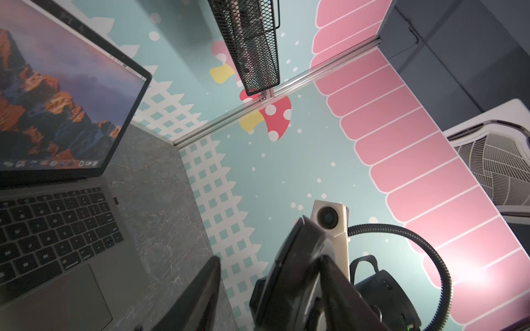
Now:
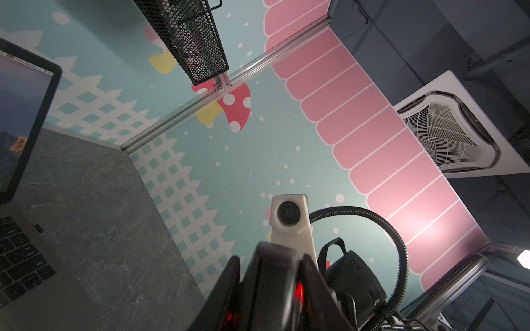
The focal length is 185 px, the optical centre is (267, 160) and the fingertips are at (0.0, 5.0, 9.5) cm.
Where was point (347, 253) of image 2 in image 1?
[380, 272]
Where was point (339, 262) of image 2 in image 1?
[370, 280]
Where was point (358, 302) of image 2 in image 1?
[387, 322]
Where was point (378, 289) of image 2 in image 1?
[412, 314]
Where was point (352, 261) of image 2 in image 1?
[384, 280]
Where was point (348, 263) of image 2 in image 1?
[380, 281]
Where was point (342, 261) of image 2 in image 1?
[372, 278]
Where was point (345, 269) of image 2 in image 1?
[375, 287]
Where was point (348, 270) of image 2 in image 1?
[379, 288]
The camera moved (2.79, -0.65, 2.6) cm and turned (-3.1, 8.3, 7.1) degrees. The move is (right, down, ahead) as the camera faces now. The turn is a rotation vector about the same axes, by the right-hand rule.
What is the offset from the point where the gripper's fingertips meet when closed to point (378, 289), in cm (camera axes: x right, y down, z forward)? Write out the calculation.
Same point in image 1: (412, 314)
Lens distortion: small
Without the rotation = (412, 314) rotated by (3.1, -8.3, -7.1) degrees = (383, 269)
Disparity in y = 269 − 289 = -20 px
Pixels from centre = 269 − 160 = 109 px
Depth = (focal length × move down − pixels from centre × move ahead) ÷ disparity = (185 × (-0.65) − 109 × 2.6) ÷ (-20) = (-120.25 − 283.4) ÷ (-20) = -403.65 ÷ (-20) = 20.2 cm
Right of the camera ≈ 12.1 cm
Down from the camera ≈ 13.2 cm
Offset = (right, down, depth) − fingertips = (12.1, 13.2, 20.2) − (0.0, 5.0, 9.5) = (12.1, 8.2, 10.7) cm
Between the fingers? no
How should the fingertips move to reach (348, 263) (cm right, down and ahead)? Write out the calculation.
Same point in image 1: (380, 281)
Lens distortion: small
Without the rotation = (380, 281) rotated by (3.1, -8.3, -7.1) degrees = (355, 247)
Disparity in y = 247 − 263 = -16 px
Pixels from centre = 247 − 160 = 87 px
Depth = (focal length × move down − pixels from centre × move ahead) ÷ disparity = (185 × (-0.65) − 87 × 2.6) ÷ (-16) = (-120.25 − 226.2) ÷ (-16) = -346.45 ÷ (-16) = 21.7 cm
Right of the camera ≈ 9.5 cm
Down from the camera ≈ 11.3 cm
Offset = (right, down, depth) − fingertips = (9.5, 11.3, 21.7) − (0.0, 5.0, 9.5) = (9.5, 6.3, 12.2) cm
Between the fingers? no
